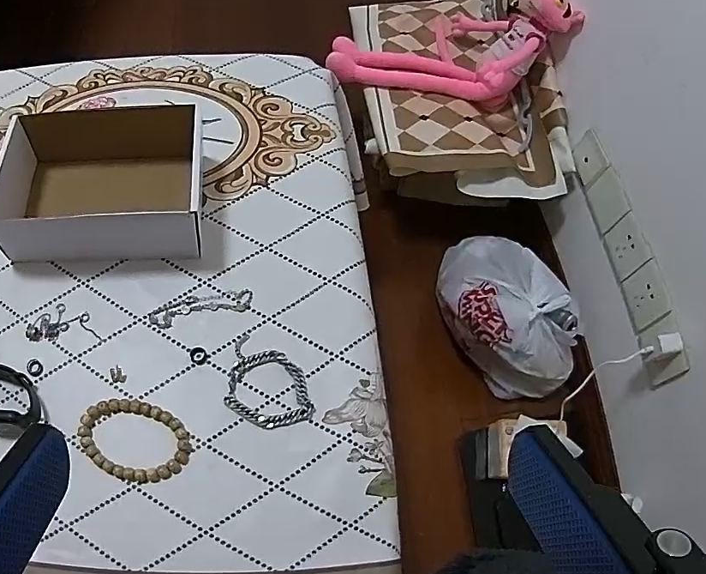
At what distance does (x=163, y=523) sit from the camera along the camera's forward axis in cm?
33.9

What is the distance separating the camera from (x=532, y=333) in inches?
31.32

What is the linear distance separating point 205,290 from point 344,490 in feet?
0.650

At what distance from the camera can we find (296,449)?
0.386 meters

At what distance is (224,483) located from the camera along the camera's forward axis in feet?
1.190

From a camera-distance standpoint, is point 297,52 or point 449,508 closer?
point 449,508

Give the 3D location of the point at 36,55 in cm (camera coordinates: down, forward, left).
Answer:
(-60.5, 109.2, 80.3)

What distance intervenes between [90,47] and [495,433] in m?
1.274

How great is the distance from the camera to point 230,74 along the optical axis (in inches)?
21.66

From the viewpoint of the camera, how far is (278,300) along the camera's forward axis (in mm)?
438

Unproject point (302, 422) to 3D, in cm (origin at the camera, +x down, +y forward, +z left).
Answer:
(10.4, 39.6, 3.7)

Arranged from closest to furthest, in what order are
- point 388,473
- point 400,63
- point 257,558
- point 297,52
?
point 257,558, point 388,473, point 400,63, point 297,52

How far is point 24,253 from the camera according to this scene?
1.291 ft

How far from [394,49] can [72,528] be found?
951 mm

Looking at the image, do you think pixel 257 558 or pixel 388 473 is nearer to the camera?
pixel 257 558

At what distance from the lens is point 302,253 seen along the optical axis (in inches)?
18.20

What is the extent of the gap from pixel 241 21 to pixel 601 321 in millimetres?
1132

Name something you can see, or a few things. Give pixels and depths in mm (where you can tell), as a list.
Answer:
- white plastic bag [506, 326]: 778 mm
- power strip [631, 253]: 773 mm
- wooden bead bracelet [135, 439]
- pink plush toy [455, 60]: 984 mm
- black wristband [2, 399]: 349 mm
- small pendant chain [56, 326]
